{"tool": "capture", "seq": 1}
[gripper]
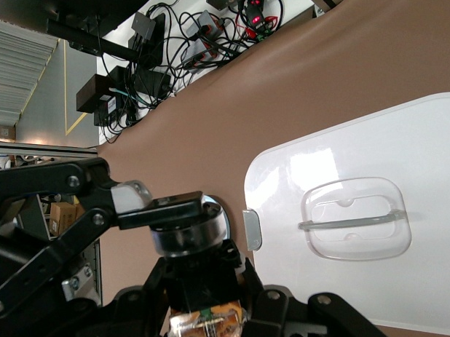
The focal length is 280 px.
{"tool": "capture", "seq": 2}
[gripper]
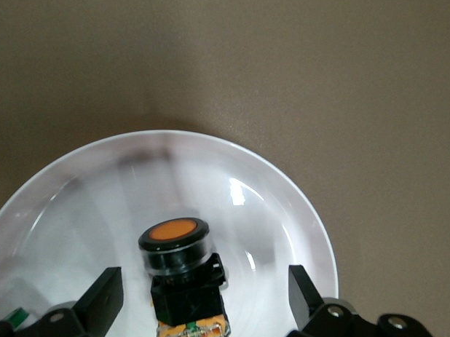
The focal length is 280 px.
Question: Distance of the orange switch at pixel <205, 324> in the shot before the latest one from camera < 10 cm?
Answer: no

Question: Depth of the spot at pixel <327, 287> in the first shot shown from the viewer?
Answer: about 36 cm

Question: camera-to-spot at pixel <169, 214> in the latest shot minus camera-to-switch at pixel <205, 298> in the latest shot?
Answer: about 2 cm

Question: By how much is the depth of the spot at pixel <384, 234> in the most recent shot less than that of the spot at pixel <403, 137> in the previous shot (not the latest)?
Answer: 13 cm

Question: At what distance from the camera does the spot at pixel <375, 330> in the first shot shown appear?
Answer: about 9 cm

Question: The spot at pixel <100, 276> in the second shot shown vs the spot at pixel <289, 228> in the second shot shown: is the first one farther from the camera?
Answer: no

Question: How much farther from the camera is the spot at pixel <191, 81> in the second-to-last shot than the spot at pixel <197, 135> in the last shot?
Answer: 70 cm

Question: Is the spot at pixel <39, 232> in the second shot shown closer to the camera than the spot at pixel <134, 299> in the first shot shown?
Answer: no

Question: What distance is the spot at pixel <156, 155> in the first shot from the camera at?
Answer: about 95 cm

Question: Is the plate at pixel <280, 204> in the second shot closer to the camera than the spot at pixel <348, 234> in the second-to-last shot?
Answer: yes

